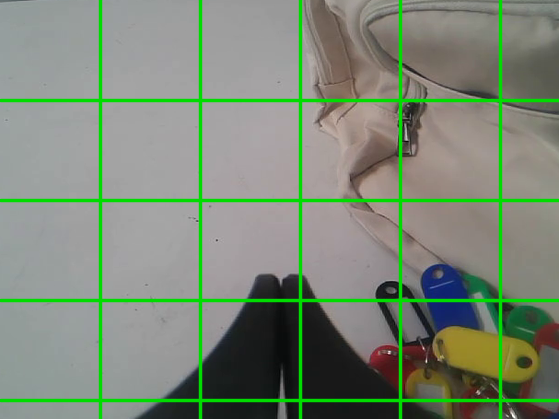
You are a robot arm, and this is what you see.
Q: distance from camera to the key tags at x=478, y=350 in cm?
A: 22.4 cm
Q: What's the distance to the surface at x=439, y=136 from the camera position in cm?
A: 31.7 cm
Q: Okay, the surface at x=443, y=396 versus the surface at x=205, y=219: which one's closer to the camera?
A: the surface at x=443, y=396
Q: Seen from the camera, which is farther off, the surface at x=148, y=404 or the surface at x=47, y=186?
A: the surface at x=47, y=186
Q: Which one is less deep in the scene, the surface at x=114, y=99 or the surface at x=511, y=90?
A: the surface at x=511, y=90
